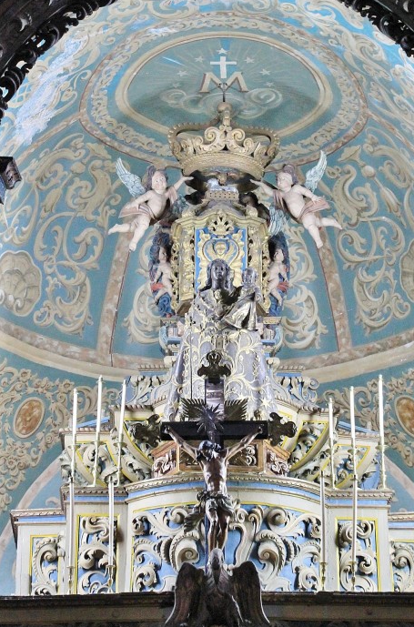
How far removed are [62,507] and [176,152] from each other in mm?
2797

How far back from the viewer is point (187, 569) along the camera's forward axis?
721cm

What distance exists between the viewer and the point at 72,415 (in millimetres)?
11232

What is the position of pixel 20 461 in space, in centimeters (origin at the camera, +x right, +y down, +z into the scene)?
(-153, 122, 1195)

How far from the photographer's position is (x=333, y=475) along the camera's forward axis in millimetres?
10205

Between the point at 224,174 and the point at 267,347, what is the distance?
136 cm

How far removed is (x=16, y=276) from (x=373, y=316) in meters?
3.01

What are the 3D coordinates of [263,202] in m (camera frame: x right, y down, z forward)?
(0.45, -0.89, 11.58)

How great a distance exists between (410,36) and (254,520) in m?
3.21

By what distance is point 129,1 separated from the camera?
10644 mm

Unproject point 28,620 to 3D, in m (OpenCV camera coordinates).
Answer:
(-0.90, 1.55, 7.39)

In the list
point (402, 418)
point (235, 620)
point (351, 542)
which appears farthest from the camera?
point (402, 418)

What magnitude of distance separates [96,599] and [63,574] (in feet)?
7.87

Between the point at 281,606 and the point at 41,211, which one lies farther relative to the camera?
the point at 41,211

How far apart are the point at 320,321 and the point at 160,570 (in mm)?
3693

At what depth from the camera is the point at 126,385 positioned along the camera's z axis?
11211 millimetres

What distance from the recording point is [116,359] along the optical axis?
1229cm

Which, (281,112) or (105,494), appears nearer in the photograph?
(105,494)

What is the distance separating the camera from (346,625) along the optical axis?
7.36m

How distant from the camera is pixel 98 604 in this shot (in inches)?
292

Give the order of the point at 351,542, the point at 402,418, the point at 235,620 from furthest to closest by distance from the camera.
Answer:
the point at 402,418, the point at 351,542, the point at 235,620

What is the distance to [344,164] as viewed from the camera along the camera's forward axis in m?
12.1

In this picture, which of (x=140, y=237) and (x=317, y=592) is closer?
(x=317, y=592)
